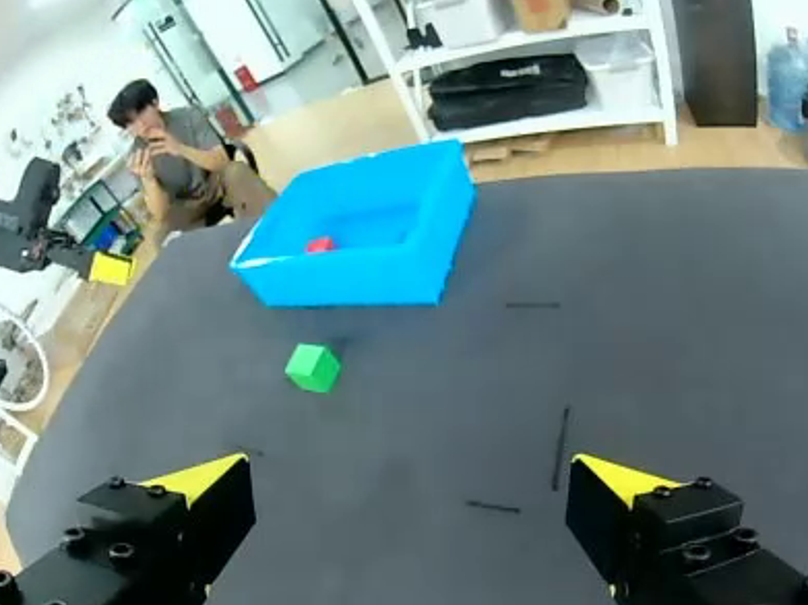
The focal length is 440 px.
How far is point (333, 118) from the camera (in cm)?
308.6
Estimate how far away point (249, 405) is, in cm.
39.6
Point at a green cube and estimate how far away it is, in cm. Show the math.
Location: (313, 368)
Endpoints: (291, 360), (338, 376)
Span in the image = sqrt((338 - 291)**2 + (376 - 360)**2) = 50 px
Actual span ~ 4.3 cm
Depth = focal length * actual span / span in the image = 440 * 4.3 / 50 = 37.8 cm
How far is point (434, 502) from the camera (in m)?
0.27
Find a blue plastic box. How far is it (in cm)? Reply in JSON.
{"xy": [395, 207], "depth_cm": 50.7}
